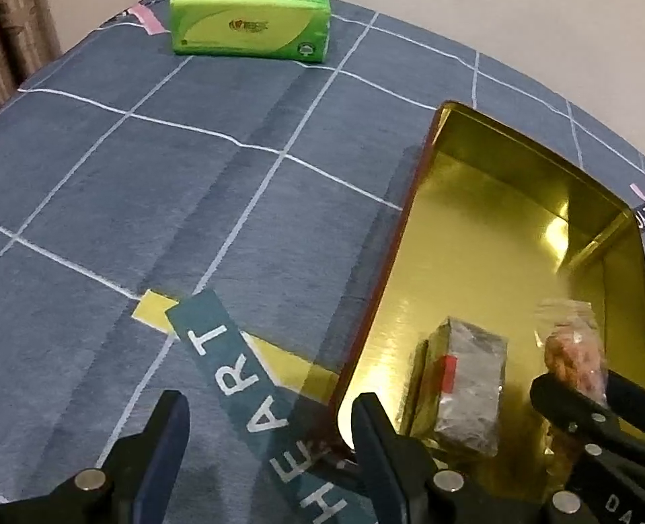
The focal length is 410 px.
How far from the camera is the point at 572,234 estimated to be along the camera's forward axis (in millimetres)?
284

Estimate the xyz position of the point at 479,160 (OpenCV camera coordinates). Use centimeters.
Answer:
(11.7, -7.5, 28.5)

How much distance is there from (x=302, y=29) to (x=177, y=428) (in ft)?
1.04

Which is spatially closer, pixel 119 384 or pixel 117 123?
pixel 119 384

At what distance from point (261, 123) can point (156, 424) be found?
23.5 cm

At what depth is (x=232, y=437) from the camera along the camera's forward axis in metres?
0.17

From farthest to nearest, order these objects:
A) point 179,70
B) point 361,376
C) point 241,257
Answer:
point 179,70 > point 241,257 > point 361,376

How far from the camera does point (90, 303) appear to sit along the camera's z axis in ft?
0.61

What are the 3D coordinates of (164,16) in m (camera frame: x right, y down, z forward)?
(-0.154, -0.261, 0.354)

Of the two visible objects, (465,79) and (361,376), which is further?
(465,79)

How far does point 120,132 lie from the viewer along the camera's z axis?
254 millimetres

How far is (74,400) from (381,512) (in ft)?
0.50

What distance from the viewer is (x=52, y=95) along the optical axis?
269mm

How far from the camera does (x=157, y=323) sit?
0.19m

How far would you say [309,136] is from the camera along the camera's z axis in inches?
10.84

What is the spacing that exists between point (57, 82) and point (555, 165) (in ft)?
1.32

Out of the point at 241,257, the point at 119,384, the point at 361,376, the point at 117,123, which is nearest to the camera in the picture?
the point at 119,384

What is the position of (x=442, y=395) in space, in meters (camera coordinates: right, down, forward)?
(0.053, 0.057, 0.169)

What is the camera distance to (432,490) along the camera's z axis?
0.07 metres

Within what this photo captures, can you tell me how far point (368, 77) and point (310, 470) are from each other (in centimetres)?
30.6

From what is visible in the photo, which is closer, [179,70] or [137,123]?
[137,123]

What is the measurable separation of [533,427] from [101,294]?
0.24m

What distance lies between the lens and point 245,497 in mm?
154
